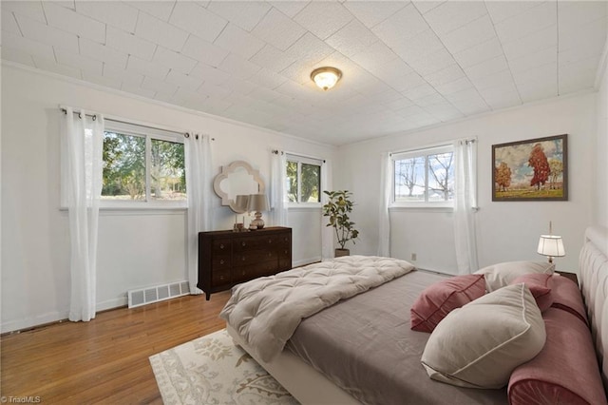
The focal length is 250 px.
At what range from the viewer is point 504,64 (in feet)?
7.55

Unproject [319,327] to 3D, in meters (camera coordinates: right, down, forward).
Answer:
(0.09, 0.69, 1.37)

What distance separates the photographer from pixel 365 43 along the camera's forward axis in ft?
6.53

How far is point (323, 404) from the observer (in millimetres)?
1271

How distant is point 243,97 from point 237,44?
3.36ft

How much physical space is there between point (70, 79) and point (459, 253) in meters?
5.26

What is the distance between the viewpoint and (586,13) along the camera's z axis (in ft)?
5.57

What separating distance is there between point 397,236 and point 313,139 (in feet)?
8.02

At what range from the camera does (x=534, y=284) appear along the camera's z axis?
3.85ft

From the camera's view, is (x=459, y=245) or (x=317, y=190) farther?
(x=317, y=190)

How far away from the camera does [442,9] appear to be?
5.44 ft

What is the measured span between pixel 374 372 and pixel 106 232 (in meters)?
3.14

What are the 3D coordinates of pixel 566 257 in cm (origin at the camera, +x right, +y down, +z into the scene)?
(317, 66, 298)

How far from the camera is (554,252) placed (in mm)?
2359

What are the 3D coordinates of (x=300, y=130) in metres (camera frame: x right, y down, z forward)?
(-0.06, -1.27, 4.39)

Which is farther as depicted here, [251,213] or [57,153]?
[251,213]

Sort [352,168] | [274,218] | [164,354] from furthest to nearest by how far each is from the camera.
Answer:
[352,168] > [274,218] > [164,354]

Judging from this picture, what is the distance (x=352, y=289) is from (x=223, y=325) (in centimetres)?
151

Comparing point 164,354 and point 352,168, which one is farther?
point 352,168

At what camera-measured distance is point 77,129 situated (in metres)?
2.61

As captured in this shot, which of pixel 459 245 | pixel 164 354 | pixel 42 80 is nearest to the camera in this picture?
pixel 164 354

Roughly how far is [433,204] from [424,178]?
20.0 inches

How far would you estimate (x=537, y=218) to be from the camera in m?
3.19
